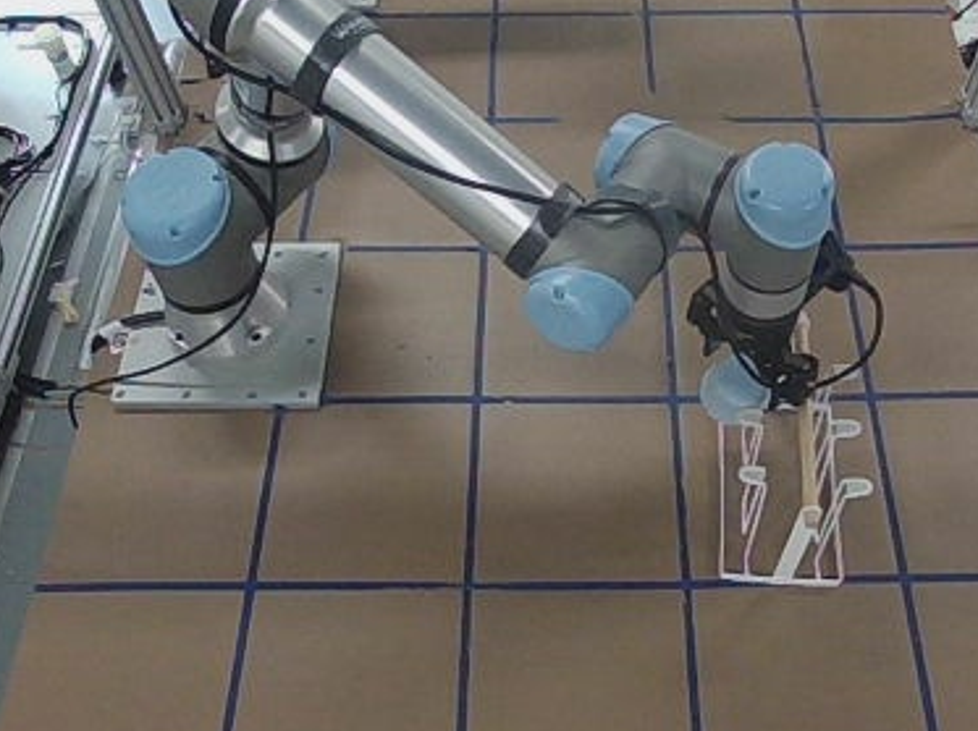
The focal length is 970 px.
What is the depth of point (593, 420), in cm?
116.8
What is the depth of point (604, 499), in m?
1.11
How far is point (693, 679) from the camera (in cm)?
100.9
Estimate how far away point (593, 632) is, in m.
1.03
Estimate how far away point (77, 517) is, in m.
1.10
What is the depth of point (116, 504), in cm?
111.3
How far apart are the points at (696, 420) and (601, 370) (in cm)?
13.5
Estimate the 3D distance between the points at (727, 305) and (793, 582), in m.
0.35
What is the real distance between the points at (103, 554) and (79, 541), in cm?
3.2
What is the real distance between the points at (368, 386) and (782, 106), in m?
0.75
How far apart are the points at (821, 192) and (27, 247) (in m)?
2.01
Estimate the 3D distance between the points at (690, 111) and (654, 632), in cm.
80.3
